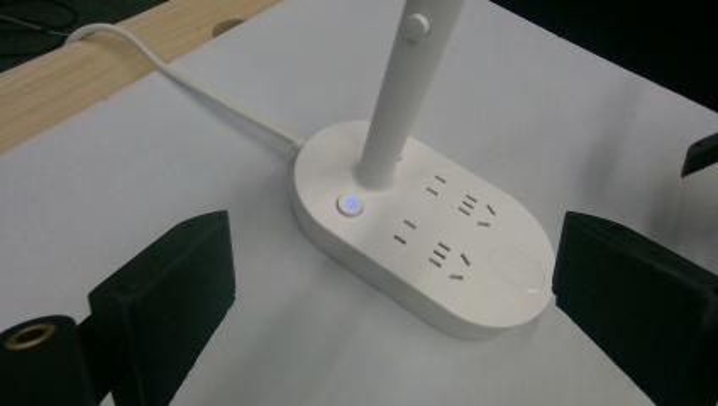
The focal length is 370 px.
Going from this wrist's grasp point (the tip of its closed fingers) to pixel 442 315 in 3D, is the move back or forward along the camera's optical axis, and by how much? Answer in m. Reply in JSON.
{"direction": "forward", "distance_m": 0.094}

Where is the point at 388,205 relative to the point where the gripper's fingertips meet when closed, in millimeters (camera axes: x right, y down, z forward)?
(9, -6, 115)

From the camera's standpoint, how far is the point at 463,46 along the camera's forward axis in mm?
387

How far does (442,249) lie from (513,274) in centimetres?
4.5

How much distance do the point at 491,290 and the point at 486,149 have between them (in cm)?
14.5

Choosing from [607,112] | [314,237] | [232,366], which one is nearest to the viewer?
[232,366]

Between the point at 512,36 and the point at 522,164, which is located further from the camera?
the point at 512,36

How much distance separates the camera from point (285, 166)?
0.269 metres

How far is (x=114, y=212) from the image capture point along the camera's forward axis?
229 mm

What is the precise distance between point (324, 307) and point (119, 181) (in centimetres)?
15.8

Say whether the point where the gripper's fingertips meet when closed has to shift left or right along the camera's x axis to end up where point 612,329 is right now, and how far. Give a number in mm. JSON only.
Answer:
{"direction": "right", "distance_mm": 43}

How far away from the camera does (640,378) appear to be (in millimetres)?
70

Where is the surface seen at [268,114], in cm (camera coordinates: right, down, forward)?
(-7.3, -7.1, 29.4)

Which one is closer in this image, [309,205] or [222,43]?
[309,205]

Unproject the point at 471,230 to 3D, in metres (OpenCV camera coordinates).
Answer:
(0.070, 0.017, 0.230)

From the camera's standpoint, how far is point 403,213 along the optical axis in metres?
0.227

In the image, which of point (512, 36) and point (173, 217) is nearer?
point (173, 217)

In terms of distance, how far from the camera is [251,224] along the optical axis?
24.0 cm

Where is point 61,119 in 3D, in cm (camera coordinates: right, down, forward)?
(-23.3, -6.6, 28.5)

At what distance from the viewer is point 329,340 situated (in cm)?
21.1

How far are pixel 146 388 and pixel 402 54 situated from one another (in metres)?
0.142

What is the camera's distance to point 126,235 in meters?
0.222

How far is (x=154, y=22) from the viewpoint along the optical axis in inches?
14.10

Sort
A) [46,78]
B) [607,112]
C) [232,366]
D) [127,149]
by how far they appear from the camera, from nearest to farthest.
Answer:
[232,366] → [127,149] → [46,78] → [607,112]

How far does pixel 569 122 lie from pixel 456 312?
0.835ft

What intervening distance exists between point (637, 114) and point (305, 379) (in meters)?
0.411

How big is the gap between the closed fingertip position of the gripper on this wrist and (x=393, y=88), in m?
0.082
